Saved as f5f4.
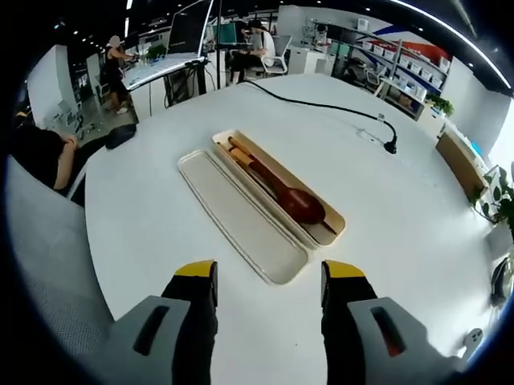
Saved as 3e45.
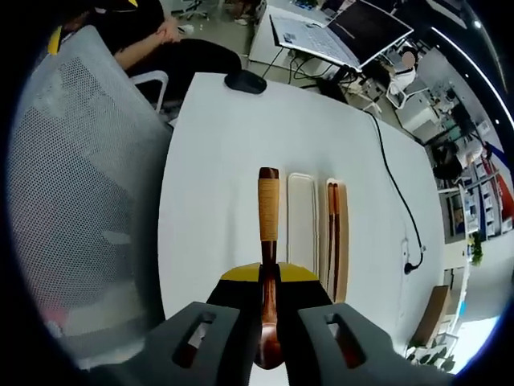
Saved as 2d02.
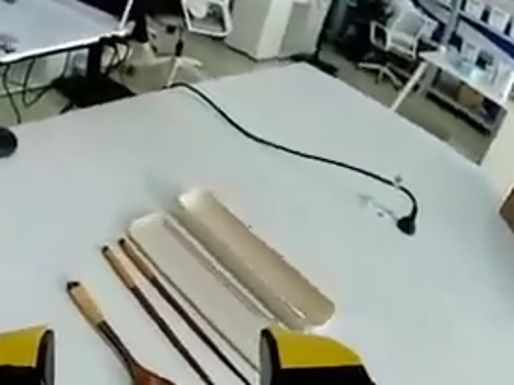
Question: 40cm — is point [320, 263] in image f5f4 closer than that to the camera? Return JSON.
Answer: {"estimate": true}

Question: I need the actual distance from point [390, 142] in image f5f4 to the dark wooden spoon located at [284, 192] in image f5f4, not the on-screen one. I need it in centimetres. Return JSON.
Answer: {"estimate_cm": 35.9}

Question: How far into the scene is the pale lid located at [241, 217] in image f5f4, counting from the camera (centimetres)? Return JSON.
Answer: {"estimate_cm": 21.2}

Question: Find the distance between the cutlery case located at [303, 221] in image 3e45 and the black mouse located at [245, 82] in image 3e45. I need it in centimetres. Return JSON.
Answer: {"estimate_cm": 31.8}

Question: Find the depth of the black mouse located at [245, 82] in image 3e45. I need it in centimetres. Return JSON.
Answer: {"estimate_cm": 32.7}

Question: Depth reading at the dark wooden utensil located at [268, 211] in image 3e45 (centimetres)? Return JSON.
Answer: {"estimate_cm": 12.1}

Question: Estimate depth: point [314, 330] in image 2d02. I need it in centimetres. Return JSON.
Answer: {"estimate_cm": 44.1}

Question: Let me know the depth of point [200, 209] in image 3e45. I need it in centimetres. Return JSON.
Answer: {"estimate_cm": 24.4}

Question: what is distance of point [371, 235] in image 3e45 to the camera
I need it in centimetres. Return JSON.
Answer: {"estimate_cm": 32.9}

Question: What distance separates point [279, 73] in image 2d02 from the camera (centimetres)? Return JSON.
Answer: {"estimate_cm": 111.3}

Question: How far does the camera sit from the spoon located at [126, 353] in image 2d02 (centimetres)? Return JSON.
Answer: {"estimate_cm": 32.3}

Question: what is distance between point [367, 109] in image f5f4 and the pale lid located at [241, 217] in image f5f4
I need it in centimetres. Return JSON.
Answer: {"estimate_cm": 64.0}

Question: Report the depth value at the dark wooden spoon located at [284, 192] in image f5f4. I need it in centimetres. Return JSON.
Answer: {"estimate_cm": 22.0}

